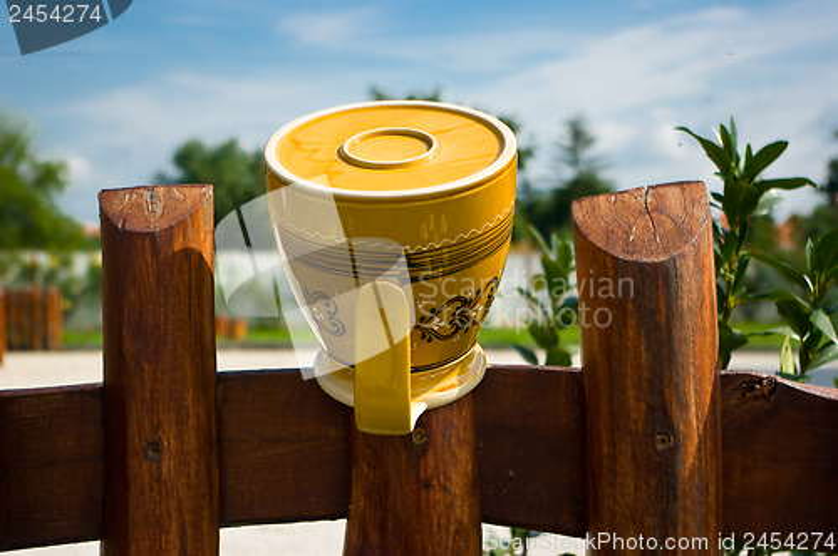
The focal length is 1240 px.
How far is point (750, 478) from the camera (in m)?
0.818
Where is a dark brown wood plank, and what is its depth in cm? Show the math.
Pixel: (532, 447)
Edge pixels: (523, 365), (540, 530)
Span in the image = √((540 − 523)² + (530 − 365)²) = 166 px
Physical span ≈ 11.1 cm
Distance from the camera = focal length × physical span / span in the image = 1240 × 11.1 / 166 = 82.9 cm
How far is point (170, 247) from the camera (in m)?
0.795
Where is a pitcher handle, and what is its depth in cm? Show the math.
Pixel: (384, 360)
Edge pixels: (379, 282), (387, 434)
Span in the image = √((387 − 379)² + (434 − 282)²) = 152 px
Physical span ≈ 9.0 cm
Distance from the camera = focal length × physical span / span in the image = 1240 × 9.0 / 152 = 73.4 cm
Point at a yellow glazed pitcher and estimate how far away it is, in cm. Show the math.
Pixel: (393, 248)
Edge pixels: (389, 104), (399, 432)
Span in the image = √((399 − 389)² + (432 − 104)²) = 328 px
Physical span ≈ 19.9 cm
Distance from the camera = focal length × physical span / span in the image = 1240 × 19.9 / 328 = 75.2 cm
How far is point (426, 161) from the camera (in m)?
0.759
